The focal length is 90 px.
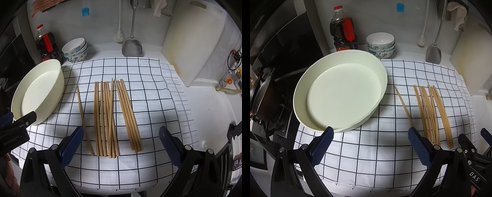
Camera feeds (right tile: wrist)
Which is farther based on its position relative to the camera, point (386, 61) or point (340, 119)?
point (386, 61)

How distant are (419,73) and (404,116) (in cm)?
19.5

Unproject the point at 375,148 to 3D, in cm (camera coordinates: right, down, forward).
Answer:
(1.0, 11.9, 21.3)

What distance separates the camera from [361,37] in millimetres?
367

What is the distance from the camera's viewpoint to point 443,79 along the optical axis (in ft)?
1.016

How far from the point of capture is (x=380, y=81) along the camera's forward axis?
0.283 m

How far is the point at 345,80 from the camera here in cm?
29.9

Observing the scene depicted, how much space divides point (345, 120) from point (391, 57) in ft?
1.091

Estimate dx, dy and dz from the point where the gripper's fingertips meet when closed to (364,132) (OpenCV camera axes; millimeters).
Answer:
(-17, 47, 105)

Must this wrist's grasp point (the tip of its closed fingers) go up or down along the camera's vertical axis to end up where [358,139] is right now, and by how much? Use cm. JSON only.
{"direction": "down", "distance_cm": 6.4}

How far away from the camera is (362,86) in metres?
0.282

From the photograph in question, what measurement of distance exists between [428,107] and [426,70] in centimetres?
17.3

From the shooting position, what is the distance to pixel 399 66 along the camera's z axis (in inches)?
13.04

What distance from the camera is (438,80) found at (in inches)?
12.21

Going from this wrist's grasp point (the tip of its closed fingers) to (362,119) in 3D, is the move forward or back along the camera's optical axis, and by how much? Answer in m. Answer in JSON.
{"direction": "forward", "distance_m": 0.043}

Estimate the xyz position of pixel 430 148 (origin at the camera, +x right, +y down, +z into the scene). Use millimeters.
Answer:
(54, 43, 64)

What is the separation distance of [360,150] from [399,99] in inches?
7.38

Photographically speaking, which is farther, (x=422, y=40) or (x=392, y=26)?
(x=422, y=40)

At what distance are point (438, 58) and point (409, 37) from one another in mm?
173

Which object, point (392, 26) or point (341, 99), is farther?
point (392, 26)

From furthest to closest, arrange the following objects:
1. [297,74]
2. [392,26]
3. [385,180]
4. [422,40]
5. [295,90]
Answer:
[297,74], [422,40], [392,26], [295,90], [385,180]

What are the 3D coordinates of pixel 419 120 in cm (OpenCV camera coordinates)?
(14.1, 5.7, 24.1)

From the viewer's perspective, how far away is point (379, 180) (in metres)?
0.167

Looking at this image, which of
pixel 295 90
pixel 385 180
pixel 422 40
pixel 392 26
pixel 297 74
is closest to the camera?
pixel 385 180

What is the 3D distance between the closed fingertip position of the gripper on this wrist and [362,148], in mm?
121

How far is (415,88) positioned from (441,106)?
0.376 feet

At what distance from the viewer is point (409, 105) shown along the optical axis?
0.877 feet
